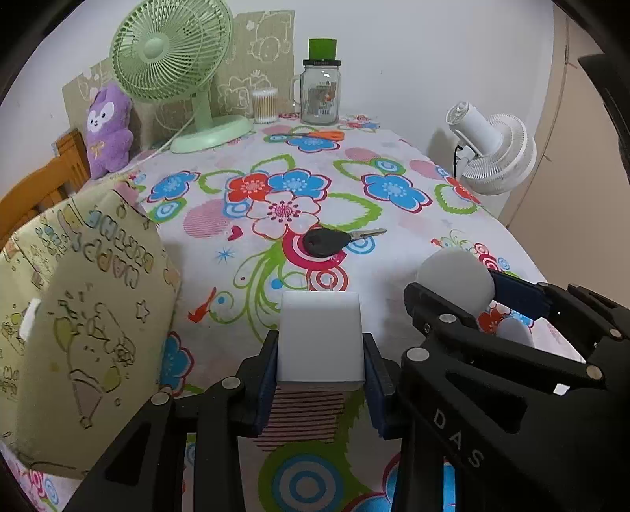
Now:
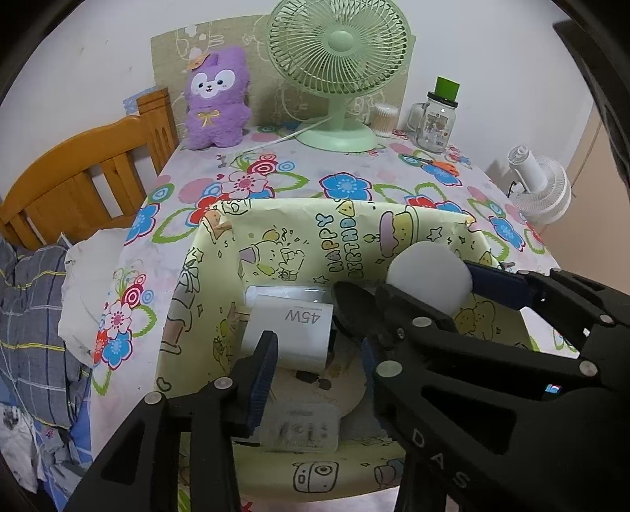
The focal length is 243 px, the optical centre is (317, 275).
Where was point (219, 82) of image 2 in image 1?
[103, 115]
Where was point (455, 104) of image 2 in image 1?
[337, 63]
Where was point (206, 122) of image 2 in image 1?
[96, 153]
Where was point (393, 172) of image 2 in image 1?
[237, 155]
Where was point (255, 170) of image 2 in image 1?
hidden
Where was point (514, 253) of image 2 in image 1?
[393, 215]
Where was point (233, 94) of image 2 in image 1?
[114, 123]
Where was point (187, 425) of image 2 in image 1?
on the gripper
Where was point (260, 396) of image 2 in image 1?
on the gripper
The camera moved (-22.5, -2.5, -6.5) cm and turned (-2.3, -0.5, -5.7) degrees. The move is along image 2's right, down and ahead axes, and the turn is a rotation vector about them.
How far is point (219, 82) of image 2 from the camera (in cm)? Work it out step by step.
Match in image 1: (103, 115)
Lens distortion: too large to triangulate
Estimated depth ≈ 31.6 cm
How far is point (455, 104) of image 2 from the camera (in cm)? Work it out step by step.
Match in image 1: (337, 63)
Lens distortion: too large to triangulate
Estimated depth ≈ 36.4 cm
